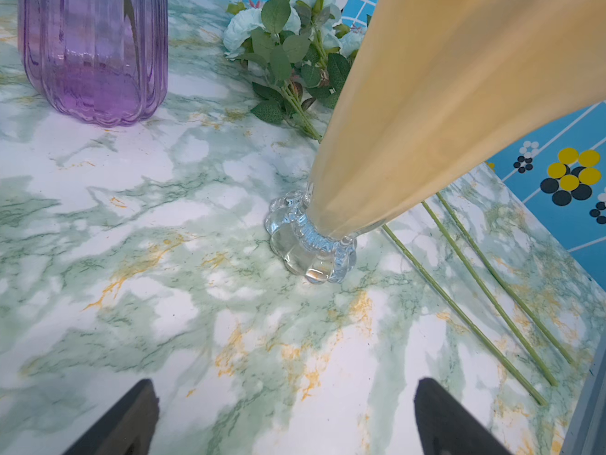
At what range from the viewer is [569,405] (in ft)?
1.128

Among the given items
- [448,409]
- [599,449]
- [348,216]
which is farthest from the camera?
[599,449]

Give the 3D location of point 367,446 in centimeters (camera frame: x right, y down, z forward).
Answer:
(4.2, 13.7, 21.3)

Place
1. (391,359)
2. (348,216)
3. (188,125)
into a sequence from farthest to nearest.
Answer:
(188,125) > (391,359) > (348,216)

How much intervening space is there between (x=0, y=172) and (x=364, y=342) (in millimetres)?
288

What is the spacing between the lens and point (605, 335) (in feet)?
1.554

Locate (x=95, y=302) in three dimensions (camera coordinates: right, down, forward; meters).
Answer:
(-0.125, 0.042, 0.177)

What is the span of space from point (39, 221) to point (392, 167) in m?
0.221

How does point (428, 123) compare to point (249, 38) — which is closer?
point (428, 123)

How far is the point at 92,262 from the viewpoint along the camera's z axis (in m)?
0.188

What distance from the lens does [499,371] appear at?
12.58 inches

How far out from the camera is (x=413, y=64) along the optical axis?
146mm

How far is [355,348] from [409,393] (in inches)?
2.10

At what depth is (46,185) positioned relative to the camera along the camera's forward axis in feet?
0.653

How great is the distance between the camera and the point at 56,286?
17.1 centimetres

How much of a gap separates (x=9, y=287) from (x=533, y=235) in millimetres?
687

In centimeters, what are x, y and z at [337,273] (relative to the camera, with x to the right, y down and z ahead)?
(3.0, 3.7, 27.8)

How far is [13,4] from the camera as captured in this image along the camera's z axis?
0.896ft

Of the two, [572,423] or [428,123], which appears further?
[572,423]

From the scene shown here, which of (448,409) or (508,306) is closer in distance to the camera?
(448,409)

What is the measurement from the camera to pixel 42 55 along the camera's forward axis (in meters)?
0.203

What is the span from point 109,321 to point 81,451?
128 mm

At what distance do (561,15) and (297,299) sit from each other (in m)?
0.207
